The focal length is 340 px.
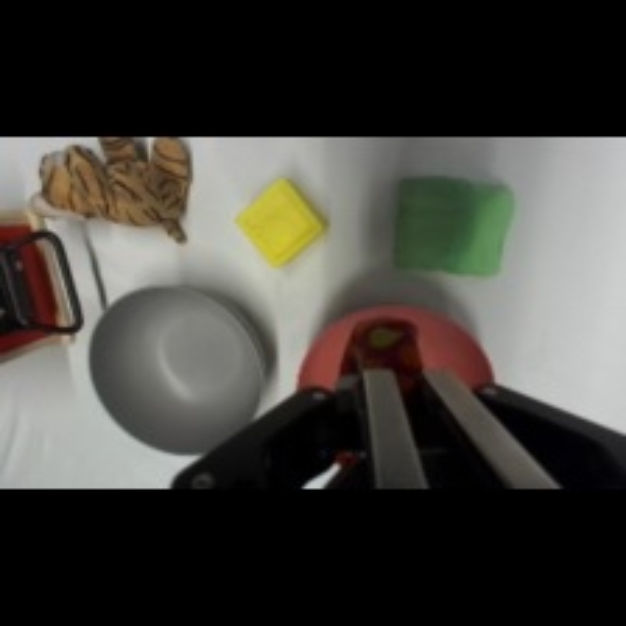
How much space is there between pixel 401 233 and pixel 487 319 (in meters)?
0.122

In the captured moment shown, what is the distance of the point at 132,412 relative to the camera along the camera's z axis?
353mm

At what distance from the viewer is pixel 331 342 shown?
324mm

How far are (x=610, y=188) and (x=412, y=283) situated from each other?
0.180 m

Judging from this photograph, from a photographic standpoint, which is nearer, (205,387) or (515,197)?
(515,197)

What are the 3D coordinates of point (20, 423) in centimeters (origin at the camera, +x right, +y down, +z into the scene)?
(-37.6, 13.6, 43.3)

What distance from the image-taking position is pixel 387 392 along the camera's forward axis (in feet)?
0.340

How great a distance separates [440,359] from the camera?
33.3cm

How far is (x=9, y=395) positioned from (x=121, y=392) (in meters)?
0.198

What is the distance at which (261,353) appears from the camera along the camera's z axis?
0.321 meters

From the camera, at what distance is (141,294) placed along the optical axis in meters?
0.309

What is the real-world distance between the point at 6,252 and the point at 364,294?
34.1 centimetres

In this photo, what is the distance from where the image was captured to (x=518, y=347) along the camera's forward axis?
1.083ft

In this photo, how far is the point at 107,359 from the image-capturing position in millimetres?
338

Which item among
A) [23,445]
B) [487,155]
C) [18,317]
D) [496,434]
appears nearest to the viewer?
[496,434]

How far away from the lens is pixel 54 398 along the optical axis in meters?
0.416

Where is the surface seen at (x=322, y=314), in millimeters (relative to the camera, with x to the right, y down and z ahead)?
(9, -3, 347)

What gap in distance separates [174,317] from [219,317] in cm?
4.9

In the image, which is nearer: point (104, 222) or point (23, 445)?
point (104, 222)

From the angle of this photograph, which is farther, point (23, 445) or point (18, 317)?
point (23, 445)

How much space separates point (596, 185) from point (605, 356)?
158 mm

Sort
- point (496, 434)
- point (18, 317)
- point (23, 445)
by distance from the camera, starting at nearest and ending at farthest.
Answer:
point (496, 434)
point (18, 317)
point (23, 445)

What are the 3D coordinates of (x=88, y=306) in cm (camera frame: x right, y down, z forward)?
(-25.3, -1.3, 37.9)
